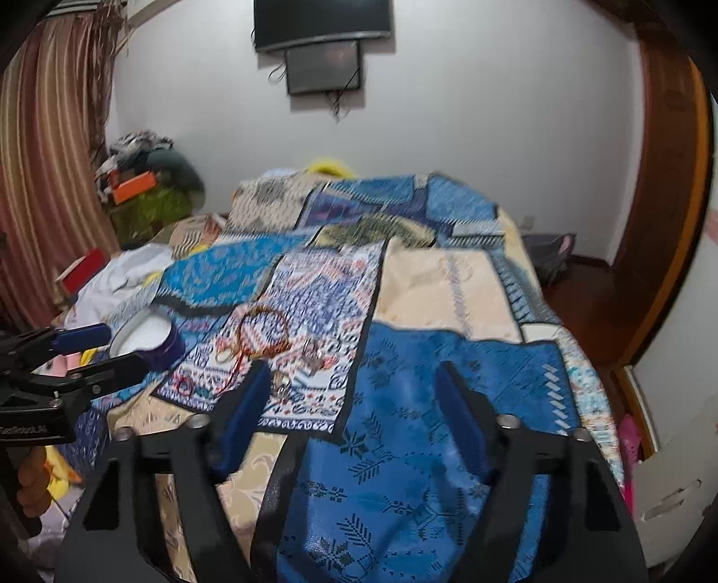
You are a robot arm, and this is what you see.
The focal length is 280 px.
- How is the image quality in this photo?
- The picture is somewhat soft and smeary, with dark, rounded corners from a wide lens.
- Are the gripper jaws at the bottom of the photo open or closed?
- Open
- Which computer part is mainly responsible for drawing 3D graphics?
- The graphics card (GPU)
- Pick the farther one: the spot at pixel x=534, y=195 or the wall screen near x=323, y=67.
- the spot at pixel x=534, y=195
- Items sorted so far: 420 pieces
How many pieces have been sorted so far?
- 420 pieces
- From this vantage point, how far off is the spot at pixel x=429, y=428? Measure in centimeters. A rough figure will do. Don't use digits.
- eighteen centimetres
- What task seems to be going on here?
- Someone seems to be using hand-held grippers to handle or sort small jewellery-like items on a bed.
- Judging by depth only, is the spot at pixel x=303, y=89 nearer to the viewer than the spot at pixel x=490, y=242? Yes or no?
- no
